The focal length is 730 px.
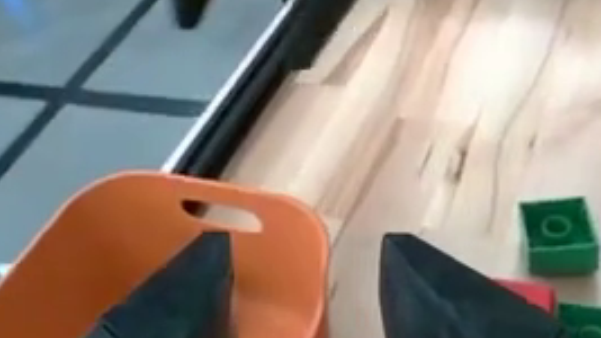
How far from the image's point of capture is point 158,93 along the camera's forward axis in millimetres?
2178

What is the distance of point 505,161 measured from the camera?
0.435 meters

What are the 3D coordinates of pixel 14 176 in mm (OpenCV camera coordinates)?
(-819, 22, 2026)

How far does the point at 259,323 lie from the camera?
38.2 cm

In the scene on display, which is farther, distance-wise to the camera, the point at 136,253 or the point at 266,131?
the point at 266,131

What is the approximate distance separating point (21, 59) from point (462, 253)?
8.070 feet

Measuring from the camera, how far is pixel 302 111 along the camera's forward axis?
0.511 metres

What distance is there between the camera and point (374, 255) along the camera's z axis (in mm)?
404

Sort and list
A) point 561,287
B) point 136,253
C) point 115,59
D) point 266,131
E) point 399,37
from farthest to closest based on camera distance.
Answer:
1. point 115,59
2. point 399,37
3. point 266,131
4. point 136,253
5. point 561,287

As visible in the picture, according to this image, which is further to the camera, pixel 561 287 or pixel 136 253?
pixel 136 253

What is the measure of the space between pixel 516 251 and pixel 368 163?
0.364 feet

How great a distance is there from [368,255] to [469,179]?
7.8cm

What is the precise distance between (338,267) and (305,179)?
3.03 inches

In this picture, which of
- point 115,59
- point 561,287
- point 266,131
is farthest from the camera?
point 115,59

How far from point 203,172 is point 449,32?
0.694ft

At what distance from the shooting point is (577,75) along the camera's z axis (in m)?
0.476

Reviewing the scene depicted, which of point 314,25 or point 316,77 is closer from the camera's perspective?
point 314,25

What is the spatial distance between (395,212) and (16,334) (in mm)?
213

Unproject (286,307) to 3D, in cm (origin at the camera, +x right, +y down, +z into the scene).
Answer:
(-0.8, 7.1, 38.0)

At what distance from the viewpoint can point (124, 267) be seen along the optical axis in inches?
15.67

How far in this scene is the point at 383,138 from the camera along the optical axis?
47.3 cm

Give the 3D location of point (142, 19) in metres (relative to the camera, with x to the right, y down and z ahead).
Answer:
(-0.568, -0.538, 2.560)

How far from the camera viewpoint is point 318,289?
13.44 inches
